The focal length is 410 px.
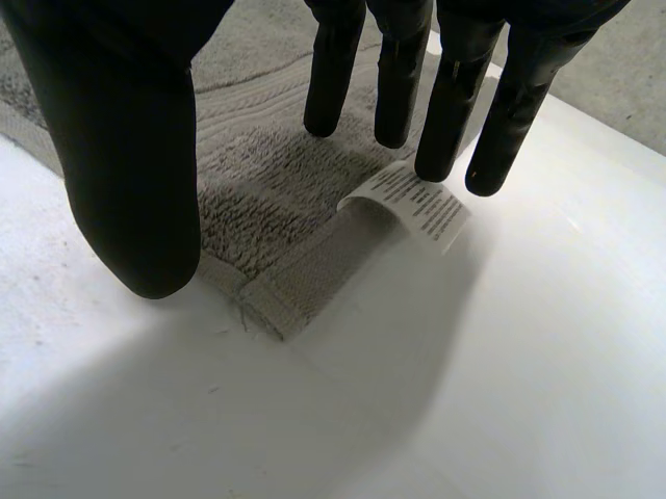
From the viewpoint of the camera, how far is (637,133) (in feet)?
1.593

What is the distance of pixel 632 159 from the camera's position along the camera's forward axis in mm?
435

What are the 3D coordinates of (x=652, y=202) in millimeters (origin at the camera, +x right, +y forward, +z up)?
(306, 384, 42)

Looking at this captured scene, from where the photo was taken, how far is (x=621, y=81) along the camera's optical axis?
1.554 feet

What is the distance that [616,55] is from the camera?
0.467 metres

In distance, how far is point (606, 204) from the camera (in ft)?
1.168

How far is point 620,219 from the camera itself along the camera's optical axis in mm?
347

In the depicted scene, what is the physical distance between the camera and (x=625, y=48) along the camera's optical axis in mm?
460

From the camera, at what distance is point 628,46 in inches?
18.04

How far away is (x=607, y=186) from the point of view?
1.240 ft
